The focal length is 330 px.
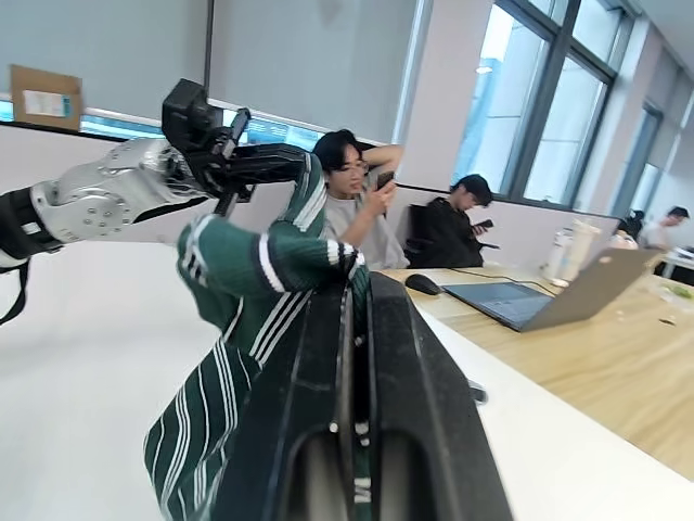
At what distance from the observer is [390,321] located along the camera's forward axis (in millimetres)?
68

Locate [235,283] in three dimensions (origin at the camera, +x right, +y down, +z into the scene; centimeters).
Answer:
(-3.0, 0.3, 8.7)

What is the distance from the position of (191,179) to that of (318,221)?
0.237 m

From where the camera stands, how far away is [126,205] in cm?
31.4

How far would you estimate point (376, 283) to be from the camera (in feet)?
0.266

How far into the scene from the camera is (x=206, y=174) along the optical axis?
0.311 m

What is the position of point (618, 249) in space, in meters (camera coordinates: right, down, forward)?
(0.461, -0.043, 0.567)

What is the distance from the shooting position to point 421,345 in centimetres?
6.5

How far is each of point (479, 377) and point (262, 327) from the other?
0.465 metres

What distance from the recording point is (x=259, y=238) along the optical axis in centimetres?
8.6

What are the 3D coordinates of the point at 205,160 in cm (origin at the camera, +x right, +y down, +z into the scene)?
(-13.3, -10.5, 30.3)

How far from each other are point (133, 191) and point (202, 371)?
0.244m

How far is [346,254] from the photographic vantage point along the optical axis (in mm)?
81

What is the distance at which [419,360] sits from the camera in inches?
2.48

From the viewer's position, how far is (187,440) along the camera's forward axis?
150 millimetres
